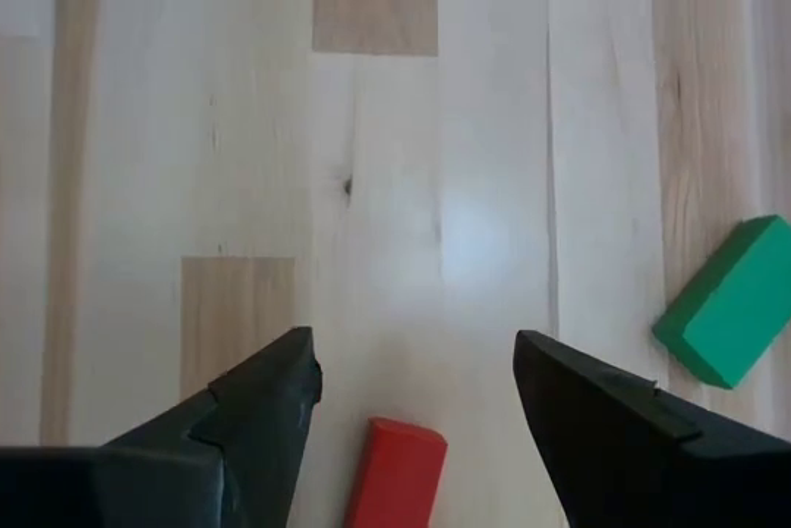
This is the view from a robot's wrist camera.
Which way in the image would the red bar near <397, 468> need to slide to cover the green block near <743, 299>, right or left? Return JSON.
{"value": "right"}
Suppose the arm on whichever side of the frame is closer handles the green block near <743, 299>. Is that the left-side arm? Return JSON.
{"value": "no"}
Suppose the image is a map with north at the top. Is the green block near <743, 299> north of the red bar near <397, 468>? Return JSON.
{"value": "yes"}
Reading the image line by line, starting at the top like a page of text, which of the green block near <743, 299> or the red bar near <397, 468> comes earlier? Return JSON.
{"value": "the green block"}
